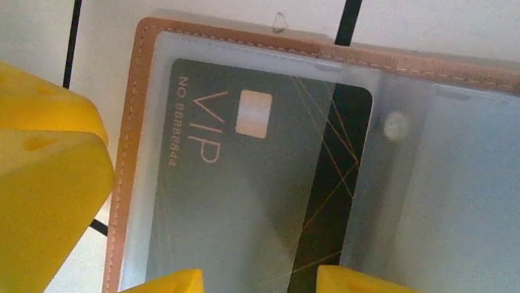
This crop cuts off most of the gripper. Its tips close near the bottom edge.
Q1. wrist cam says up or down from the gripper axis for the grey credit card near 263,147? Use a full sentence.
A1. Judging by the wrist camera, the tool tip reaches alignment with the grey credit card near 263,147 by moving up.

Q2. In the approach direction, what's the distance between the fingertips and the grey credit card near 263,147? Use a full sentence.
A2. Only counting the approach direction, the grey credit card near 263,147 is forward of the fingertip plane by 0.9in.

